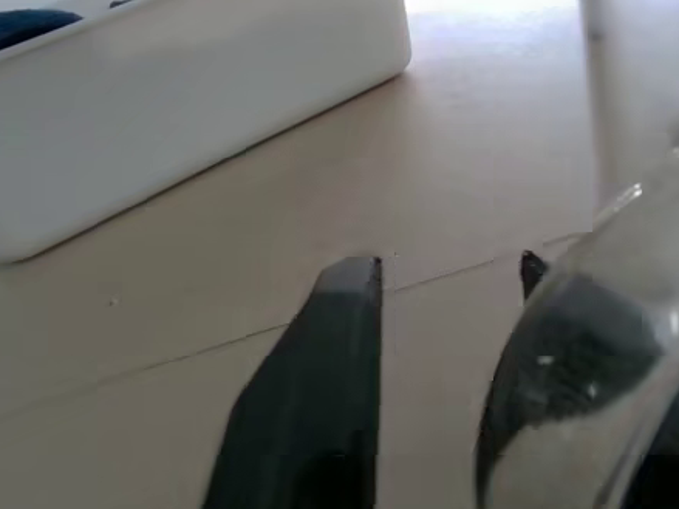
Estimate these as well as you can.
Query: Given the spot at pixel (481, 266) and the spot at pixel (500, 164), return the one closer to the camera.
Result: the spot at pixel (481, 266)
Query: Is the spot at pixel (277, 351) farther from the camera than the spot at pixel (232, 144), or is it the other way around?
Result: the spot at pixel (232, 144)
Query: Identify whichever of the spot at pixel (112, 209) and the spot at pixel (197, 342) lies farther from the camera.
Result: the spot at pixel (112, 209)
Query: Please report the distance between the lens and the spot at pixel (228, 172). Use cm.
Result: 28.5 cm
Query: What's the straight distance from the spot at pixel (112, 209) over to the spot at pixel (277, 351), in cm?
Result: 22.1 cm
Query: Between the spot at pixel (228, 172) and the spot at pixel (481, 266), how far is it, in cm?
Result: 15.1 cm
